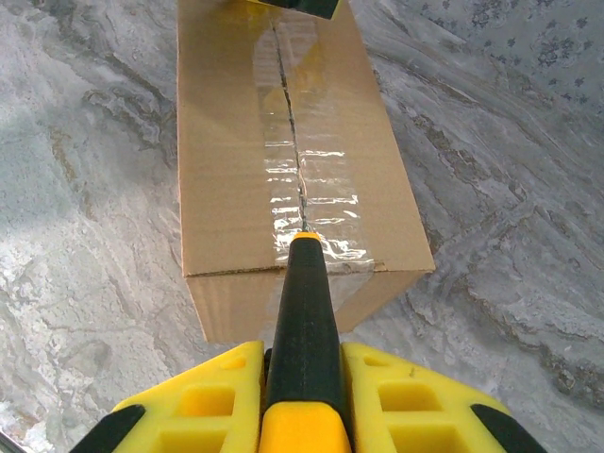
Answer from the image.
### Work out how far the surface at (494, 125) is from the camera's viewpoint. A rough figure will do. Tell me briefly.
500 millimeters.

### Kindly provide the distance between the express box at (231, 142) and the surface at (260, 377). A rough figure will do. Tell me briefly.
Best guess: 147 millimeters.

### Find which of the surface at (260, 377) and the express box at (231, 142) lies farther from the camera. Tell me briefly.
The express box at (231, 142), I'd say.

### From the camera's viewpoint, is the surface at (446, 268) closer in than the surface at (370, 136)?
no

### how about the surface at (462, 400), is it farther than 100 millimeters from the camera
no

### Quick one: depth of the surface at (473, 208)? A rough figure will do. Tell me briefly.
437 millimeters, roughly.

